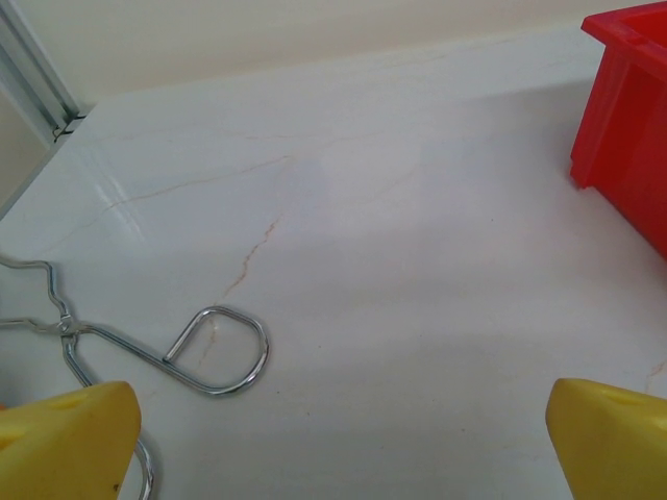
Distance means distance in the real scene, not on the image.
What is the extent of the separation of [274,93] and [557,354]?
30.4 centimetres

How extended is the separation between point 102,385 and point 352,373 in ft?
0.354

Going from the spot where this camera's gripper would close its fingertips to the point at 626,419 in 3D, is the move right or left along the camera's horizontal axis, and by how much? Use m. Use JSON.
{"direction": "right", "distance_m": 0.049}

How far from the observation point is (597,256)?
19.6cm

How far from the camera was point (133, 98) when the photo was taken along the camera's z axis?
403 millimetres

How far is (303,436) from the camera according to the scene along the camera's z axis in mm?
160

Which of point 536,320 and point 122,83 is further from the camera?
point 122,83

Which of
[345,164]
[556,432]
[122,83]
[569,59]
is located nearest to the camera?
[556,432]

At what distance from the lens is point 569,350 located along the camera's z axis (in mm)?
168

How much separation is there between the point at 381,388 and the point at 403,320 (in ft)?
0.112

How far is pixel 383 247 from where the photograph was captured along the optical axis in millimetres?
221

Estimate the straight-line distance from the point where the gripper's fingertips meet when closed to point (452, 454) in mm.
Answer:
79

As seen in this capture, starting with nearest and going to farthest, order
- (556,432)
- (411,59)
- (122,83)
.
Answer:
(556,432) → (411,59) → (122,83)

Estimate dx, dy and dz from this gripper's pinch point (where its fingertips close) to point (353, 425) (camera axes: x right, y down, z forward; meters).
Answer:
(0.006, 0.034, 0.067)

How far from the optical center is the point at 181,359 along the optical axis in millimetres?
191

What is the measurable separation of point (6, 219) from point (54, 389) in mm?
172

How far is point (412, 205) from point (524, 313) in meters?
0.088

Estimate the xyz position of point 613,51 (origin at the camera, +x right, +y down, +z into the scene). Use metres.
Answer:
(0.126, -0.089, 0.183)

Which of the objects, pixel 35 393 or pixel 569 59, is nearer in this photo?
pixel 35 393

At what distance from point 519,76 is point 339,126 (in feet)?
0.495

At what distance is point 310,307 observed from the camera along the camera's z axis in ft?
0.660

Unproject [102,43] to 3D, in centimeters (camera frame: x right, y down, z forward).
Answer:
(-22.9, -20.4, 40.0)

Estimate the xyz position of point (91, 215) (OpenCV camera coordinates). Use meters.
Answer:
(-0.167, -0.024, 0.280)

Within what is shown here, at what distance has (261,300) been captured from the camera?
0.684 feet

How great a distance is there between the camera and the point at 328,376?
176 millimetres

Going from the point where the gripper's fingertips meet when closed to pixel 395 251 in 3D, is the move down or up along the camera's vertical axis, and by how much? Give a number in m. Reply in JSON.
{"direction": "up", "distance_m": 0.034}

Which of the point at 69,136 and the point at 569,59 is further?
the point at 69,136
